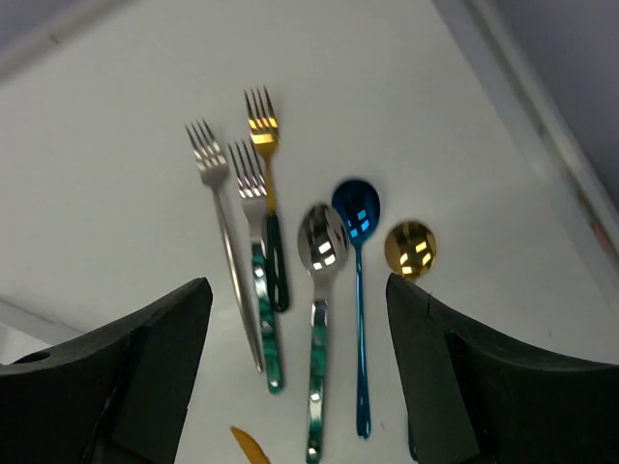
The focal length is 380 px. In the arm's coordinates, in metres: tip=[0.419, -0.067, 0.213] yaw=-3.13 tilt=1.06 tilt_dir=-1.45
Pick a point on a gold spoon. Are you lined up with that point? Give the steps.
Gold spoon: pixel (409, 242)
Spot straight below the gripper: (351, 293)
Gap right in the image ≈ 0.051 m
Gap up in the image ≈ 0.042 m
Image right, in the arm's axes = (cos(yaw), sin(yaw)) = (cos(-3.13), sin(-3.13)) = (-1.000, -0.012)
Image up, in the arm's axes = (-sin(yaw), cos(yaw)) = (0.012, -1.000)
Move = gap right * image right + gap up * image up = 0.051 * (-1.000, -0.012) + 0.042 * (0.012, -1.000) = (-0.050, -0.043) m
Target = tip + move = (0.419, -0.067) + (-0.050, -0.043) = (0.369, -0.110) m
Distance to move = sqrt((-0.050)^2 + (-0.043)^2) = 0.066 m
Lined up (within 0.02 m)? 0.066 >= 0.02, so no
